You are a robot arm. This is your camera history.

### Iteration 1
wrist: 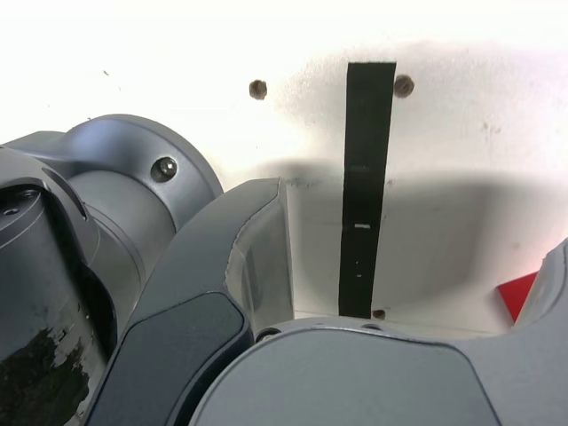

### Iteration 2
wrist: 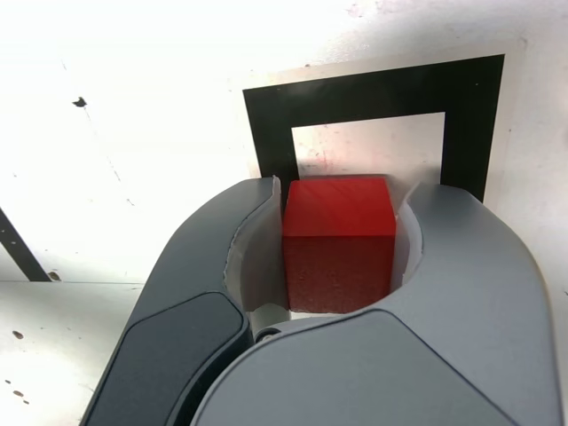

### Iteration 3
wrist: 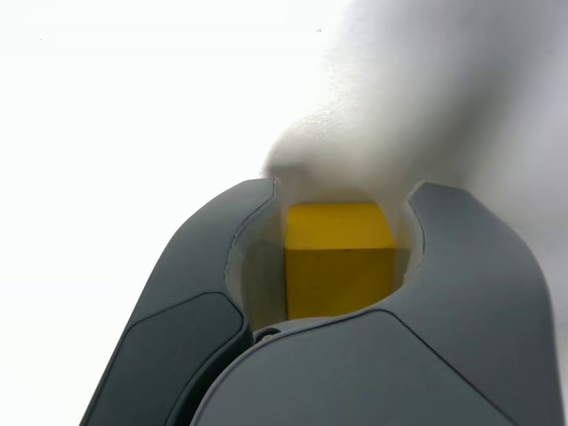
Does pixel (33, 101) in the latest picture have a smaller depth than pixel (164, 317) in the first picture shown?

no

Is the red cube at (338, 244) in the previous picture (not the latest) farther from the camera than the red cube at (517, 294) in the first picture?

no

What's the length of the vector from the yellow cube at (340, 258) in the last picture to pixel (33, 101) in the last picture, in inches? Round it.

~6 inches

